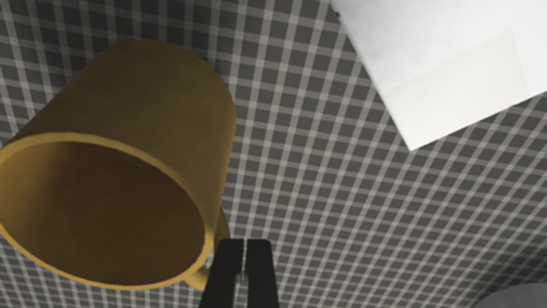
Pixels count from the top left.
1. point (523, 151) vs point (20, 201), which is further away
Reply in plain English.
Point (523, 151).
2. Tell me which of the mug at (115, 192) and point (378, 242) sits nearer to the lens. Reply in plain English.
The mug at (115, 192) is nearer the lens.
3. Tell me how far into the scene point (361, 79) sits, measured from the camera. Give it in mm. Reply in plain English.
The camera is 182 millimetres from point (361, 79).
